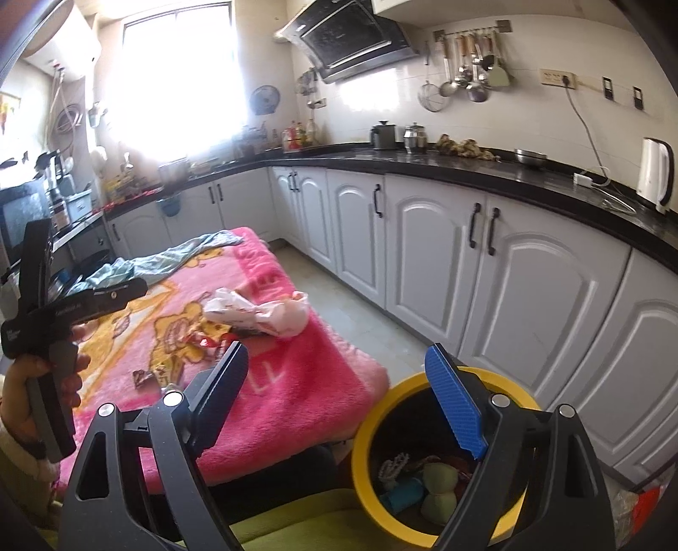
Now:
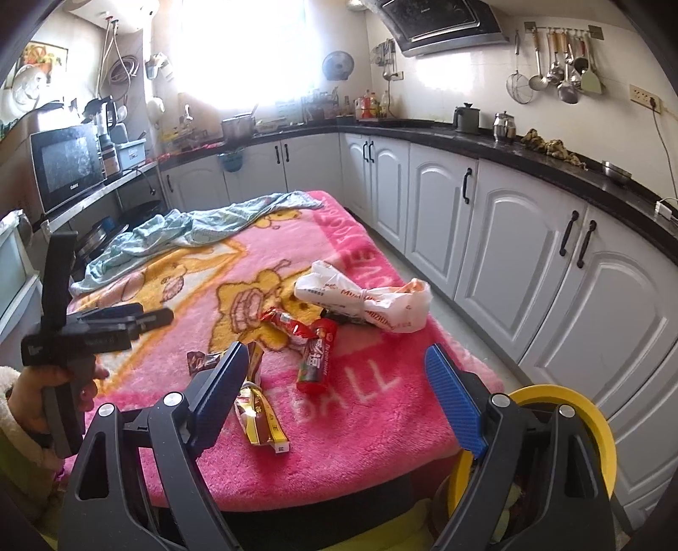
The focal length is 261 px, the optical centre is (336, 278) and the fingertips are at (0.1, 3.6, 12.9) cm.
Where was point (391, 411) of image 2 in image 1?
[276, 397]
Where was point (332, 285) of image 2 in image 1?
[231, 305]
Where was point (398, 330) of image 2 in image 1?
[285, 335]
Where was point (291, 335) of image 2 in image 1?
[205, 349]
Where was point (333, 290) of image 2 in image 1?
[231, 310]
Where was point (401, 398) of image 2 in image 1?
[284, 386]
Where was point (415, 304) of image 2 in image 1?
[289, 311]
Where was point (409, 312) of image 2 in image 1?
[286, 318]
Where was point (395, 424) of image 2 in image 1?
[279, 407]
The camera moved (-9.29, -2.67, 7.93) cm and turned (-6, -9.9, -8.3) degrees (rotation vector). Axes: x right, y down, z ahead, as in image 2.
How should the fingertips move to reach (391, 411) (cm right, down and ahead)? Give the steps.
Same point in image 1: (276, 397)
Lens distortion: too large to triangulate
Depth ~ 22.8 cm
Right of the camera ~ 5.4 cm
Down from the camera ~ 13.0 cm
From the fingertips = (right, down, depth) - fingertips = (5.4, 13.0, 22.8) - (0.1, 3.6, 12.9) = (5.3, 9.4, 9.9) cm
If I closed now, would that point be between the fingertips? no
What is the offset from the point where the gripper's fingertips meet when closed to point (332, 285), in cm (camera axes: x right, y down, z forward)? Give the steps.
Same point in image 1: (231, 305)
Lens distortion: too large to triangulate
Depth ~ 32.3 cm
Right of the camera = (x - centre x) * depth / focal length = (332 - 336) * 32.3 / 261 = -0.5 cm
Down from the camera = (y - centre y) * depth / focal length = (285 - 278) * 32.3 / 261 = 0.9 cm
From the fingertips = (right, down, depth) - fingertips = (-0.5, 0.9, 32.3) - (0.1, 3.6, 12.9) = (-0.6, -2.7, 19.4) cm
If I closed now, would that point be between the fingertips? no
